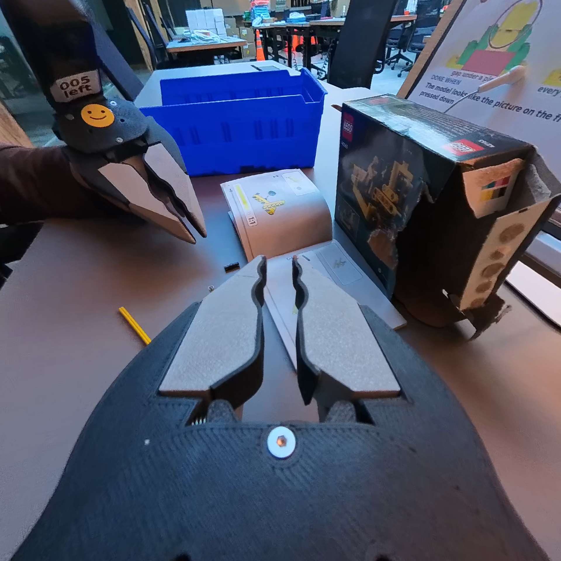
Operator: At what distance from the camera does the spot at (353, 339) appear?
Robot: The spot at (353, 339) sits about 3.1 inches away.
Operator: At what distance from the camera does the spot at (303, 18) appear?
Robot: The spot at (303, 18) sits about 144.2 inches away.
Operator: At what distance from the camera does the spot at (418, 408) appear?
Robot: The spot at (418, 408) sits about 2.4 inches away.
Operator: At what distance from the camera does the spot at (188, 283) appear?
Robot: The spot at (188, 283) sits about 9.4 inches away.
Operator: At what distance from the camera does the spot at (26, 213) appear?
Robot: The spot at (26, 213) sits about 12.6 inches away.
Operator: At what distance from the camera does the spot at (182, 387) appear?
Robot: The spot at (182, 387) sits about 2.5 inches away.
